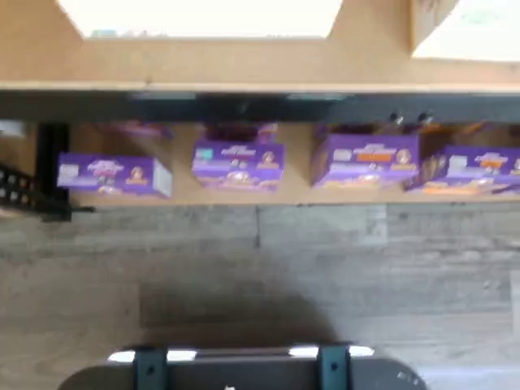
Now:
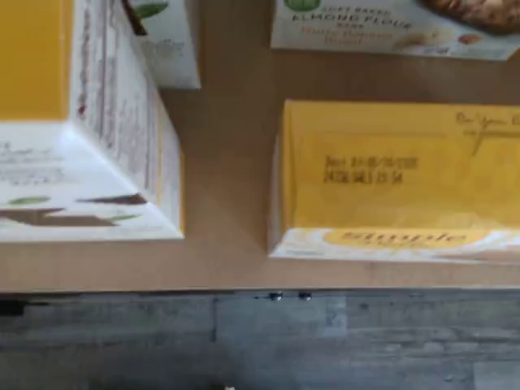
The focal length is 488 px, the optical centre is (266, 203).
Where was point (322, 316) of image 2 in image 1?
[362, 225]
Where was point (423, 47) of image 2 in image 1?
out of view
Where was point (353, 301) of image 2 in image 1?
[393, 210]
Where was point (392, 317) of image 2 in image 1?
[431, 226]
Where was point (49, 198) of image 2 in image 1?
out of view
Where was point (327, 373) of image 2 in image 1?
[367, 278]
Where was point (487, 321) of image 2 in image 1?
out of view
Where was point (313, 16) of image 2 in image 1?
out of view
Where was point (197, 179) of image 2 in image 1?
out of view
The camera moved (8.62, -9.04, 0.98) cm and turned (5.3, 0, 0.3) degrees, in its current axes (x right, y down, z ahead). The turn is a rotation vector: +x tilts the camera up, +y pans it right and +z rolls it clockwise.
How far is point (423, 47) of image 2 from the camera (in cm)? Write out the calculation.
Same point in image 1: out of view, so can't triangulate
Depth by eye ≈ 31.2 cm
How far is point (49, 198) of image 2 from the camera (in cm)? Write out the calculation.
Same point in image 1: out of view, so can't triangulate
Depth by eye ≈ 16.0 cm
